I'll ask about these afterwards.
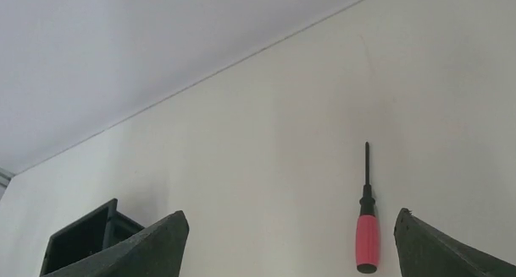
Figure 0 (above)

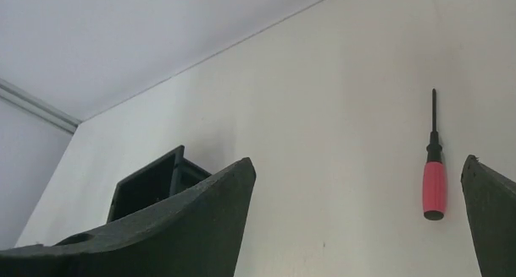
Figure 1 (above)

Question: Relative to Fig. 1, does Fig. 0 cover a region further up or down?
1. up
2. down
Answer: 1

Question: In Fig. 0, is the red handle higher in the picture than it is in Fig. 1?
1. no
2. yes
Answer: 1

